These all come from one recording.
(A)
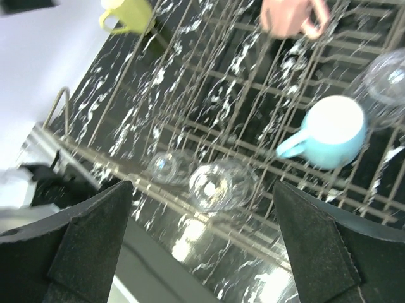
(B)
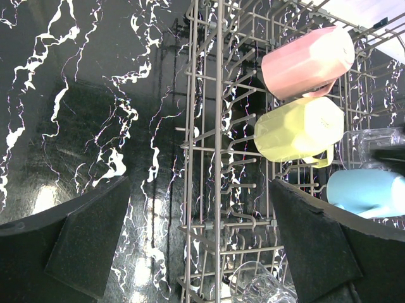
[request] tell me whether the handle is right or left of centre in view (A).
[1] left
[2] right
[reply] 2
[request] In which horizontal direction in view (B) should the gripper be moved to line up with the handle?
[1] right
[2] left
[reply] 1
